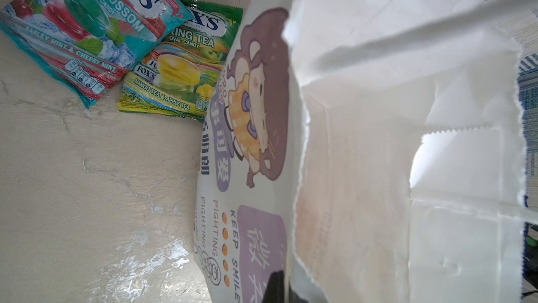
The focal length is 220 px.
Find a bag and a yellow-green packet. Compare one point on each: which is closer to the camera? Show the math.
Bag: pixel (87, 21), depth: about 24.4 cm
Yellow-green packet: pixel (168, 86), depth: about 27.5 cm
Comparison: 24.4 < 27.5
Answer: bag
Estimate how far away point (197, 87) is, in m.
0.288
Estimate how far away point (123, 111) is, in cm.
27.6
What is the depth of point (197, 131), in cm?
30.8
